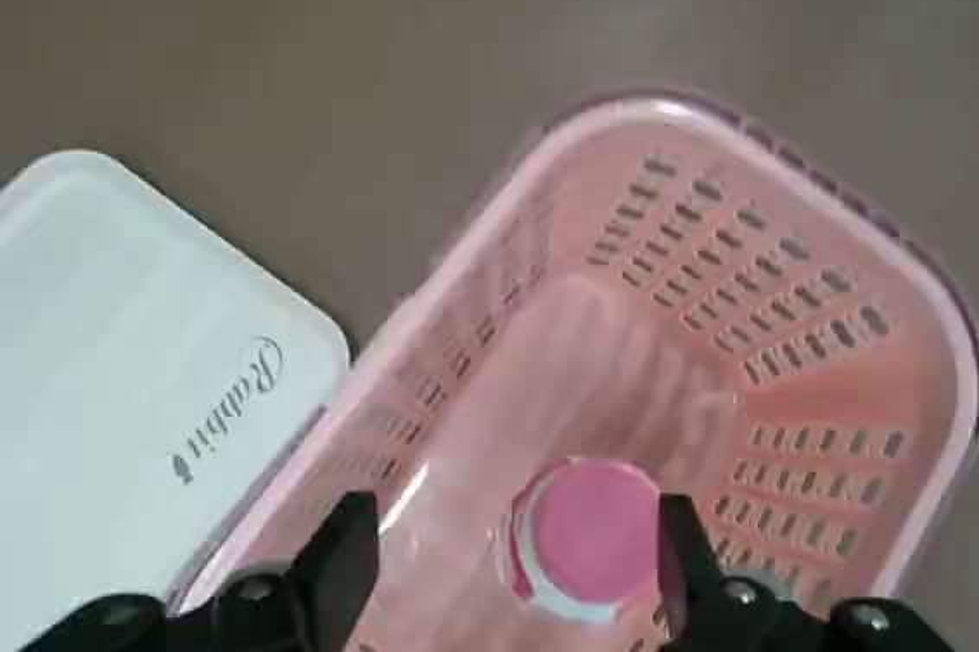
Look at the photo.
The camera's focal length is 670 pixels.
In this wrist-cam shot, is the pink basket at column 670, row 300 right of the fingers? Yes.
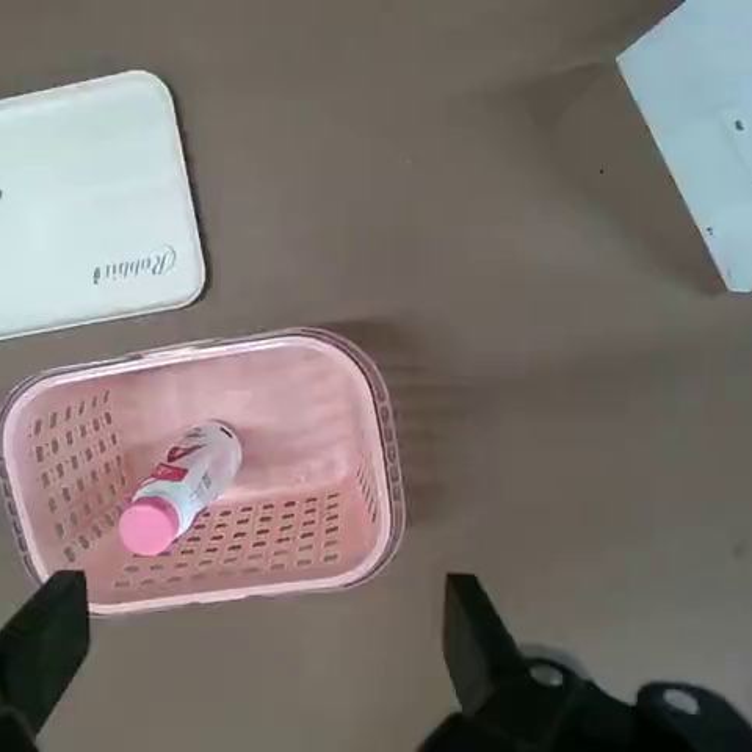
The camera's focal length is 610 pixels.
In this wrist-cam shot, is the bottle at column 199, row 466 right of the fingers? No.
